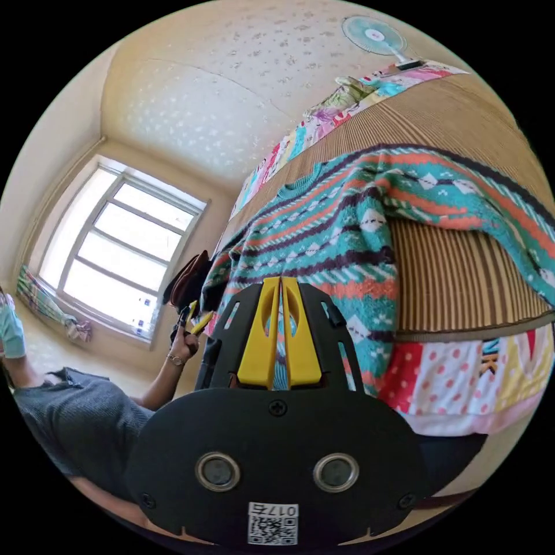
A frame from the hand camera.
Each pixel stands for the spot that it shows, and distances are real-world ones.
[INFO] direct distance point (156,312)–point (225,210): 1.46 m.
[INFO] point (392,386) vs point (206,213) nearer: Point (392,386).
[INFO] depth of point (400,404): 0.12 m.
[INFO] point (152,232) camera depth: 1.54 m.
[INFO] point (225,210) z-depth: 1.90 m.
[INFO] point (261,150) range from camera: 1.31 m.
